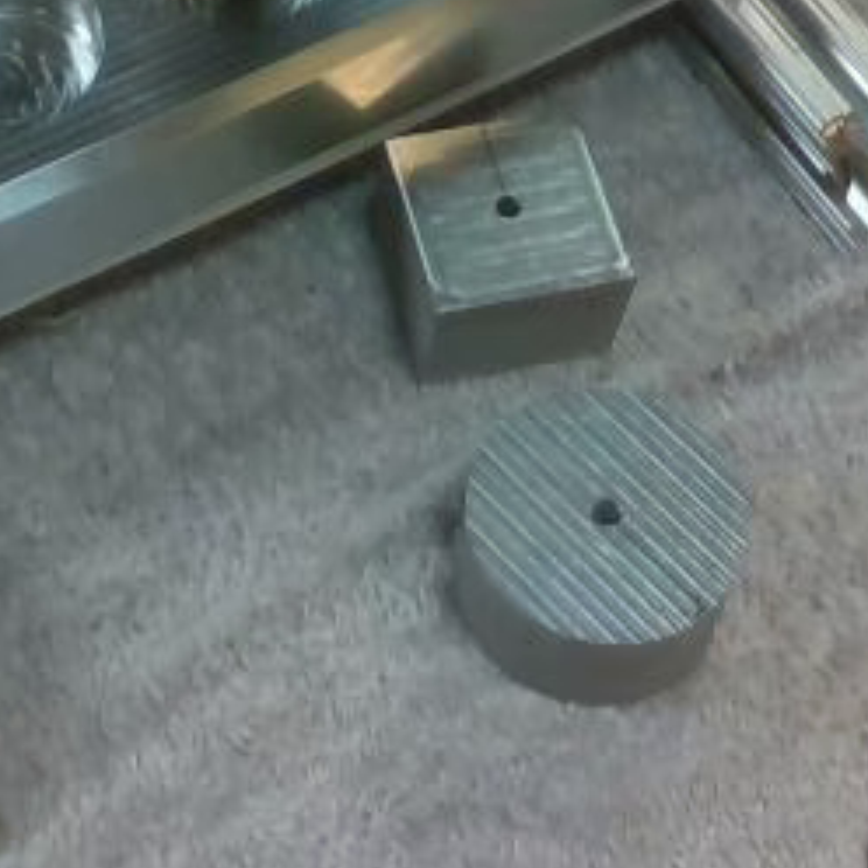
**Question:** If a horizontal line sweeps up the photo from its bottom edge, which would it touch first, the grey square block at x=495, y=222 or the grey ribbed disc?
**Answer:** the grey ribbed disc

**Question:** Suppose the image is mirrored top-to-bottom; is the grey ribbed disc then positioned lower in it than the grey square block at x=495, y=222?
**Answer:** no

